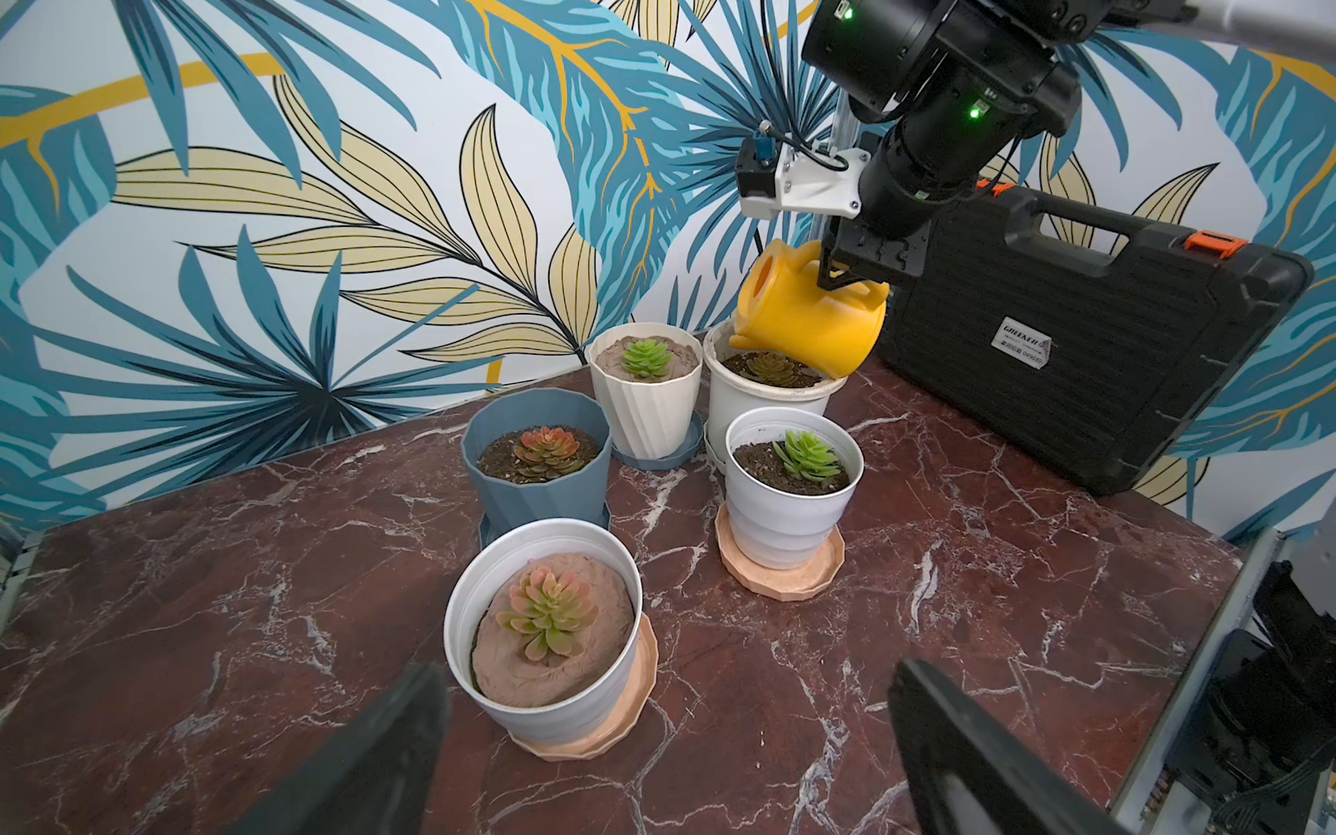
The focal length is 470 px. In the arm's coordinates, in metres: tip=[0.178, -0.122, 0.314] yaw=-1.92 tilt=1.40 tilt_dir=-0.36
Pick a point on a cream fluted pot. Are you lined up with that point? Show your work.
Cream fluted pot: at (643, 419)
Going straight down, the gripper lands: below the image
Offset right in the image ~ -0.010 m
Offset up in the image ~ 0.384 m
Image right, in the arm's axes = (cos(yaw), sin(yaw)) = (cos(-1.92), sin(-1.92)) = (-0.342, -0.940)
Image up, in the arm's axes = (-sin(yaw), cos(yaw)) = (0.940, -0.342)
Move = offset right * image right + offset up * image up = -0.010 * (-0.342, -0.940) + 0.384 * (0.940, -0.342) = (0.364, -0.122) m
New position = tip + move = (0.178, -0.122) + (0.364, -0.122) = (0.542, -0.244) m
Length of the move = sqrt(0.364**2 + (-0.122)**2) = 0.384 m
Lined up (within 0.02 m)? 0.384 >= 0.02, so no
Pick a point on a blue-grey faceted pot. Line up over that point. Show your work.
Blue-grey faceted pot: at (534, 492)
Going straight down, the gripper lands: below the image
Offset right in the image ~ -0.096 m
Offset up in the image ~ 0.230 m
Image right, in the arm's axes = (cos(yaw), sin(yaw)) = (cos(-1.92), sin(-1.92)) = (-0.342, -0.940)
Image up, in the arm's axes = (-sin(yaw), cos(yaw)) = (0.940, -0.342)
Move = offset right * image right + offset up * image up = -0.096 * (-0.342, -0.940) + 0.230 * (0.940, -0.342) = (0.249, 0.012) m
New position = tip + move = (0.178, -0.122) + (0.249, 0.012) = (0.427, -0.110) m
Length of the move = sqrt(0.249**2 + 0.012**2) = 0.249 m
Lined up before moving (within 0.02 m)? 0.249 >= 0.02, so no
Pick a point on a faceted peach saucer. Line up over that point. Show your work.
Faceted peach saucer: at (600, 744)
Going straight down, the gripper lands: below the image
Offset right in the image ~ -0.028 m
Offset up in the image ~ 0.100 m
Image right, in the arm's axes = (cos(yaw), sin(yaw)) = (cos(-1.92), sin(-1.92)) = (-0.342, -0.940)
Image up, in the arm's axes = (-sin(yaw), cos(yaw)) = (0.940, -0.342)
Move = offset right * image right + offset up * image up = -0.028 * (-0.342, -0.940) + 0.100 * (0.940, -0.342) = (0.104, -0.008) m
New position = tip + move = (0.178, -0.122) + (0.104, -0.008) = (0.282, -0.130) m
Length of the move = sqrt(0.104**2 + (-0.008)**2) = 0.104 m
Lined up before moving (within 0.02 m)? 0.104 >= 0.02, so no
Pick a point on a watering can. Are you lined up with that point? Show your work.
Watering can: at (809, 325)
Going straight down, the gripper lands: below the image
Offset right in the image ~ 0.143 m
Offset up in the image ~ 0.359 m
Image right, in the arm's axes = (cos(yaw), sin(yaw)) = (cos(-1.92), sin(-1.92)) = (-0.342, -0.940)
Image up, in the arm's axes = (-sin(yaw), cos(yaw)) = (0.940, -0.342)
Move = offset right * image right + offset up * image up = 0.143 * (-0.342, -0.940) + 0.359 * (0.940, -0.342) = (0.289, -0.257) m
New position = tip + move = (0.178, -0.122) + (0.289, -0.257) = (0.467, -0.379) m
Length of the move = sqrt(0.289**2 + (-0.257)**2) = 0.387 m
Lined up (within 0.02 m)? 0.387 >= 0.02, so no
